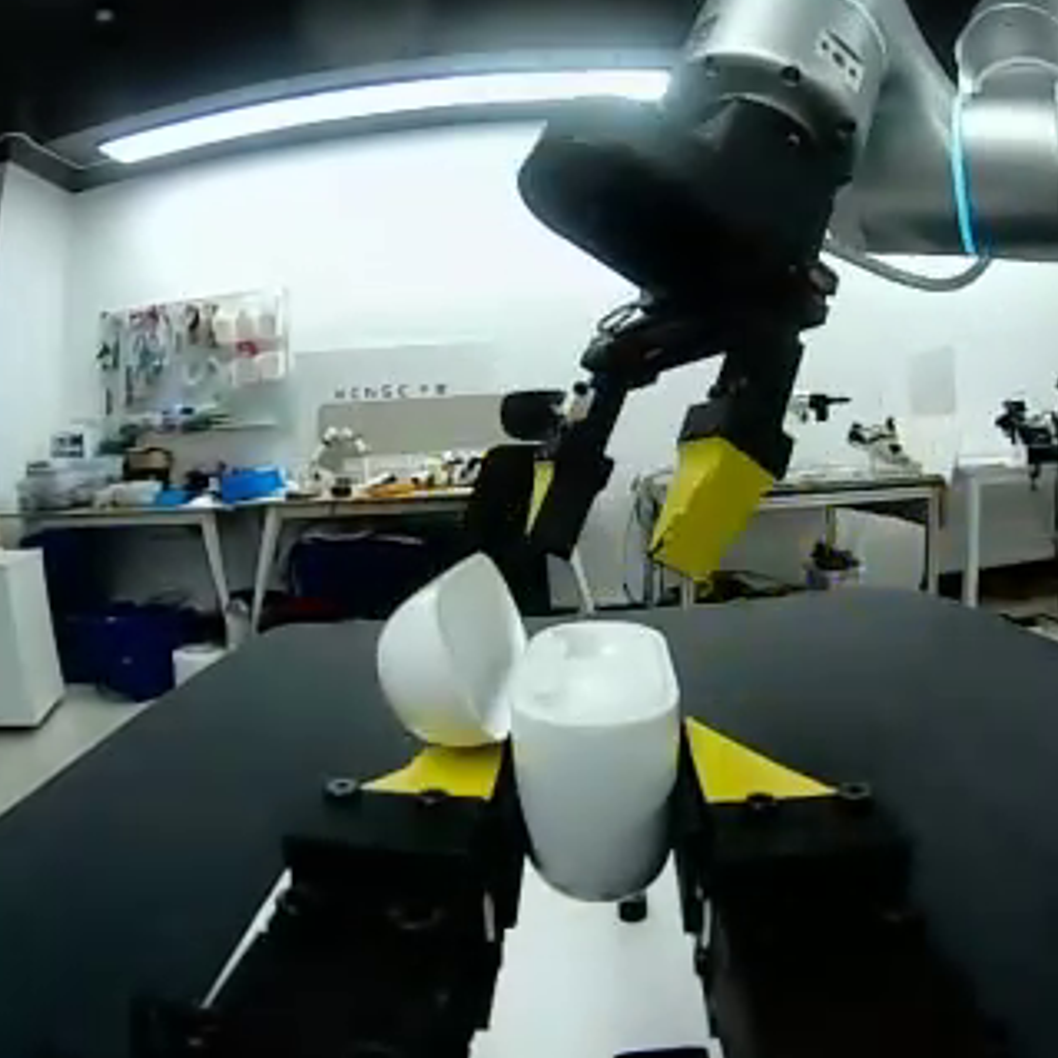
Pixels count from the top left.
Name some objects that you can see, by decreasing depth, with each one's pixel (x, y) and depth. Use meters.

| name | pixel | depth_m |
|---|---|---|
| blue plastic bin | [237, 485] | 2.590 |
| black office chair | [502, 495] | 2.046 |

